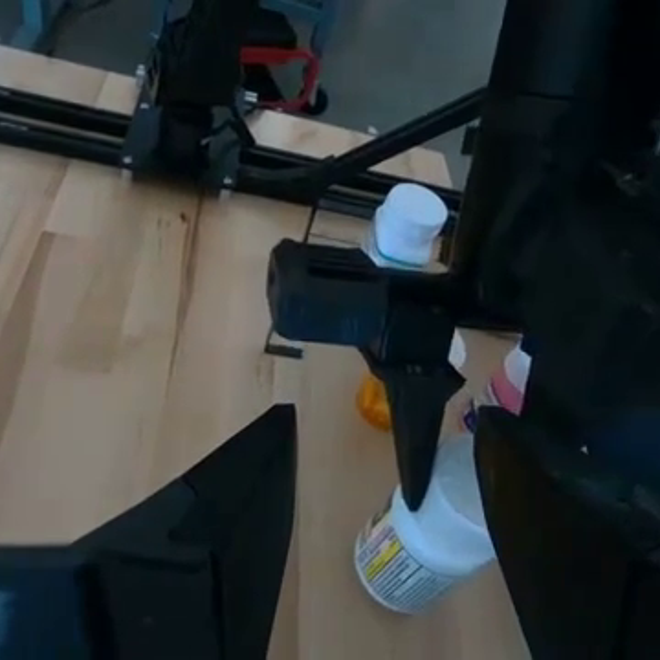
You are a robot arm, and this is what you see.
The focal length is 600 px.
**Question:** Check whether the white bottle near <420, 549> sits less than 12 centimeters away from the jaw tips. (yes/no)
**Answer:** no

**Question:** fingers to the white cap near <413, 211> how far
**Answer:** 292 millimeters

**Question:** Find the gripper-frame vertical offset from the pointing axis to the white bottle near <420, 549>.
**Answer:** down 110 millimeters

